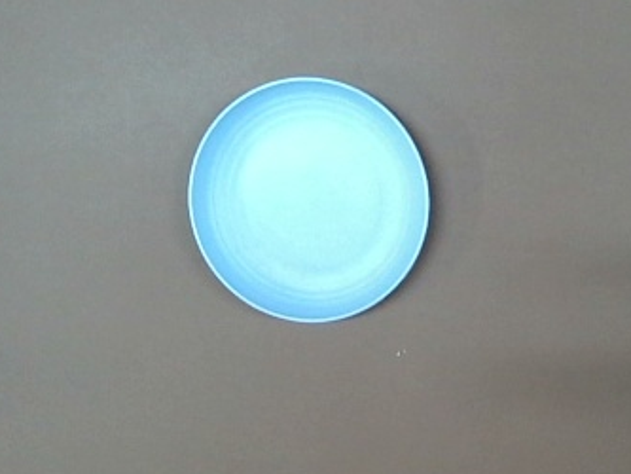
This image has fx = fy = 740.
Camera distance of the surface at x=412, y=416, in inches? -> Approx. 25.2 in
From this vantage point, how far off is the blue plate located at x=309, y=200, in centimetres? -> Approx. 63.2 cm
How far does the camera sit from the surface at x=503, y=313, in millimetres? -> Approx. 615 mm
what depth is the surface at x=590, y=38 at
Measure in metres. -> Approx. 0.581 m
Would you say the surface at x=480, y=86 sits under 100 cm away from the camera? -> Yes
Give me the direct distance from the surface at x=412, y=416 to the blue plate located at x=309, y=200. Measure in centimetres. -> Approx. 20.9 cm
